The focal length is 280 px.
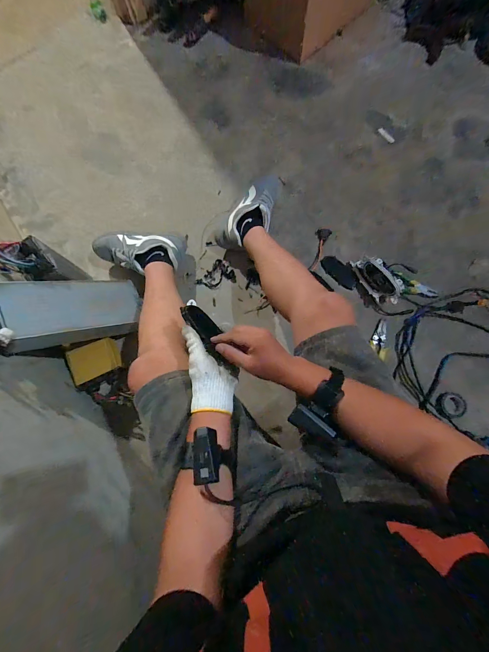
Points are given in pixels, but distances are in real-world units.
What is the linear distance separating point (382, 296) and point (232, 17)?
1.111 m

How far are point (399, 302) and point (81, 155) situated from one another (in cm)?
115.0

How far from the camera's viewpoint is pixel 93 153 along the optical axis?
991 millimetres

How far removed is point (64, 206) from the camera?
0.943m

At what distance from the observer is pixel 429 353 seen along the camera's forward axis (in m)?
0.857

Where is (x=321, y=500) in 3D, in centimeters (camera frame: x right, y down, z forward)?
(10.6, 24.0, 39.2)

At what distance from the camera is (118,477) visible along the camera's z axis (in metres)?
0.617

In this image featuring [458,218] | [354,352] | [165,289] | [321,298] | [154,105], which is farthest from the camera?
[154,105]

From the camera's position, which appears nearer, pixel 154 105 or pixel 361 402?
pixel 361 402

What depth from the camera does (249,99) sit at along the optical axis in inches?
41.01

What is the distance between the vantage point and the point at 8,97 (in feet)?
3.443

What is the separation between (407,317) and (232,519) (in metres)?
0.704

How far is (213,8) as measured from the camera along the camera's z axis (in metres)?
1.013

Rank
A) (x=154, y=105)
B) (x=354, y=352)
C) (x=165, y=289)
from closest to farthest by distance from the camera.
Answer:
1. (x=354, y=352)
2. (x=165, y=289)
3. (x=154, y=105)

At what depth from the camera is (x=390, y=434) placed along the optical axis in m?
0.401

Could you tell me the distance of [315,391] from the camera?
432 millimetres

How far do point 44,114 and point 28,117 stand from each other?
56 mm

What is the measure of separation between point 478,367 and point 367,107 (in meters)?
0.960

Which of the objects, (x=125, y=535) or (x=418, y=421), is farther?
(x=125, y=535)

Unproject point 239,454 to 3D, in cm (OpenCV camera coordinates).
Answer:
(-0.8, 20.7, 45.9)

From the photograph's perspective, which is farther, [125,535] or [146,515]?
[146,515]

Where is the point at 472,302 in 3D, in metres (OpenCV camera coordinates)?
(0.678, -0.071, 0.846)

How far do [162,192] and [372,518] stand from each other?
1.023 meters
